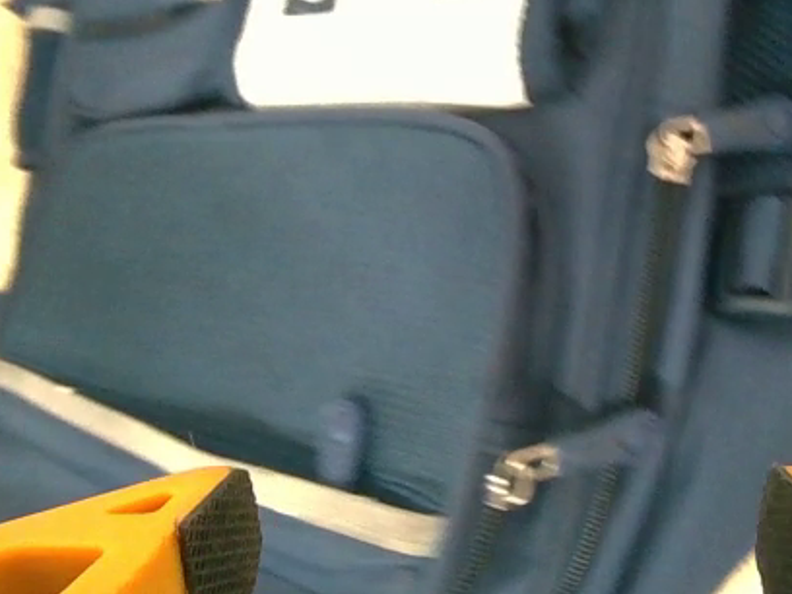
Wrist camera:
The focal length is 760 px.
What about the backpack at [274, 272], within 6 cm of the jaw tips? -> no
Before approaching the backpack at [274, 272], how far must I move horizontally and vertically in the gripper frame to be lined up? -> 6.9 cm left and 3.3 cm down
